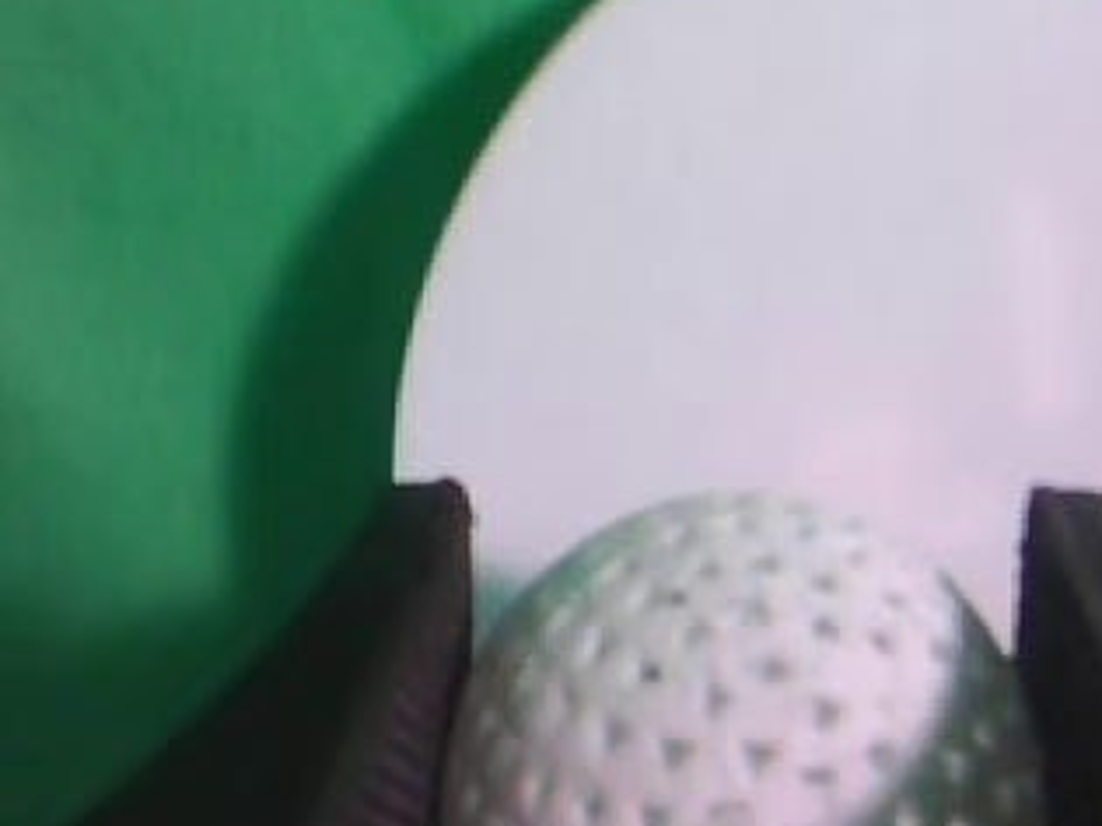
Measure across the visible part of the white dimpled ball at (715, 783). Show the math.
Actual size ≈ 3.4 cm
Opposite edges: (449, 783), (1037, 783)
Size in pixels = 1037 − 449 = 588 px
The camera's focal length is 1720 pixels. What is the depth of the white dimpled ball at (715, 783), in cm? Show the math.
Distance from the camera = focal length × actual size / size in pixels = 1720 × 3.4 / 588 = 9.9 cm
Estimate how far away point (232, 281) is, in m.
0.18
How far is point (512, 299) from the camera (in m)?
0.16
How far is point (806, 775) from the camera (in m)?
0.10
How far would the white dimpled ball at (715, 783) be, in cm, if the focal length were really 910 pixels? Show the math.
Distance from the camera = focal length × actual size / size in pixels = 910 × 3.4 / 588 = 5.3 cm
